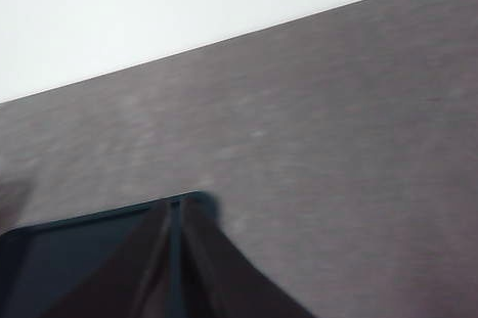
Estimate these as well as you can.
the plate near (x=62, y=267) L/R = left
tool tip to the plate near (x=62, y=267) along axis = 27 cm
